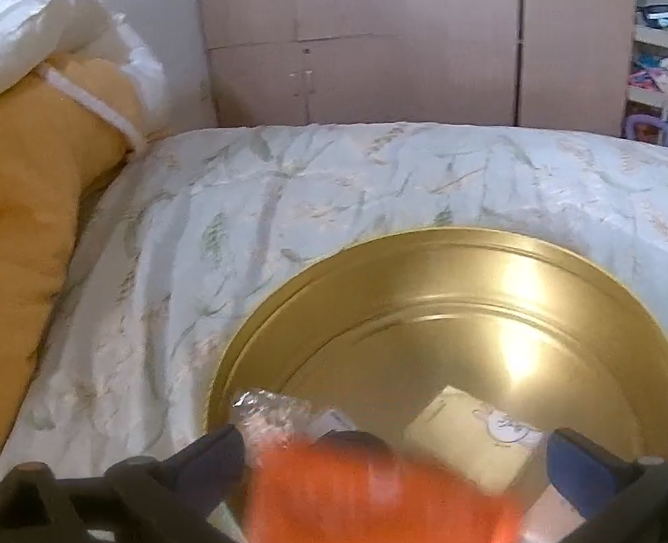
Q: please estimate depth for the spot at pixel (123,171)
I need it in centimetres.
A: 65 cm.
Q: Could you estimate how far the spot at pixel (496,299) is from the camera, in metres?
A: 0.36 m.
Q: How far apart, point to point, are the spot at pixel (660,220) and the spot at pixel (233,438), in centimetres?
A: 45 cm.
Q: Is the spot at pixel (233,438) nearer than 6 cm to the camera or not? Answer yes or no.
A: No.
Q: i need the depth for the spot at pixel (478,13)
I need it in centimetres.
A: 150 cm.
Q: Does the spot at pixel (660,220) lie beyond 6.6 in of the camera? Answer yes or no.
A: Yes.
